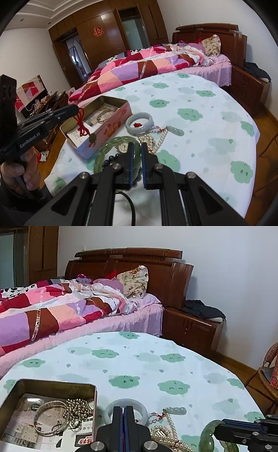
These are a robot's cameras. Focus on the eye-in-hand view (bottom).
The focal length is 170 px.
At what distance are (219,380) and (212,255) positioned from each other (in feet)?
5.36

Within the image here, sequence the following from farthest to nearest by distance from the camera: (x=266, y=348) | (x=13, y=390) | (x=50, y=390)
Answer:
(x=266, y=348) > (x=50, y=390) > (x=13, y=390)

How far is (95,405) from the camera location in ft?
0.76

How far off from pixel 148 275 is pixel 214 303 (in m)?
0.76

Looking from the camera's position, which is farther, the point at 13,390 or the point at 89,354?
the point at 89,354

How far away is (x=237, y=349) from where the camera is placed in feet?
5.45

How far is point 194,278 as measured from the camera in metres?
1.75

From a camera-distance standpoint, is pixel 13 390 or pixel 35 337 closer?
pixel 13 390

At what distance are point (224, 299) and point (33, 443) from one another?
6.153ft

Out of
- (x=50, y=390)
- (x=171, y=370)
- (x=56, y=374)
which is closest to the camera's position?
(x=50, y=390)

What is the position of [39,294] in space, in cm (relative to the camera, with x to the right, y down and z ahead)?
(-72.2, -35.7, 110.4)

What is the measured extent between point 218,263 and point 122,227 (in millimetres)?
1381

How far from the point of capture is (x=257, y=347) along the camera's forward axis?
1.52 metres

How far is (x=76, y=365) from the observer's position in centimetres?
39.1

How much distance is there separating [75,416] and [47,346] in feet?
2.21

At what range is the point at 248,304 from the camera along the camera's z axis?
148.7 centimetres

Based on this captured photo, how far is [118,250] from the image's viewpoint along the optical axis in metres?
2.06

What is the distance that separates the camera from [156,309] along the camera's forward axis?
1.61 m

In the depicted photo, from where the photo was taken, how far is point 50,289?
1.23 metres

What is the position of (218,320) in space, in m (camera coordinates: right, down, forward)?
(0.744, -0.195, 1.497)

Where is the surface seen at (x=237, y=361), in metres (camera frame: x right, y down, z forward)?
(1.099, 0.210, 1.676)

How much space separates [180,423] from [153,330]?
4.360 ft

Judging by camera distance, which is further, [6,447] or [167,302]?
[167,302]
